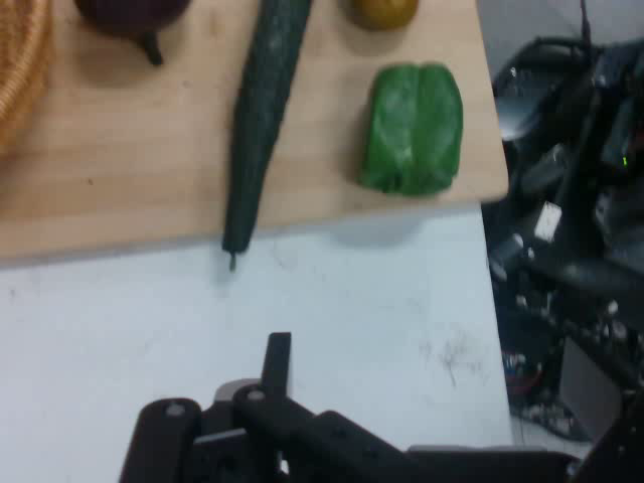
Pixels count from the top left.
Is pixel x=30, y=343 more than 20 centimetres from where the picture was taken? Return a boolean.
True

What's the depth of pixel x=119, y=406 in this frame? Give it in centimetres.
40.6 centimetres

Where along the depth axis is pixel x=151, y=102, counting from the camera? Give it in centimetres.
43.9 centimetres

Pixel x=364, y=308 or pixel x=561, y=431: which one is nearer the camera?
Pixel x=364, y=308

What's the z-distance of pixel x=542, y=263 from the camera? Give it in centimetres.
75.3 centimetres

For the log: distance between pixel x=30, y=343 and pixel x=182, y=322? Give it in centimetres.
10.0 centimetres

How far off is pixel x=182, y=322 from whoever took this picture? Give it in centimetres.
41.7 centimetres

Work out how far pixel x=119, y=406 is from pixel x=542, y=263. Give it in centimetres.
54.0 centimetres

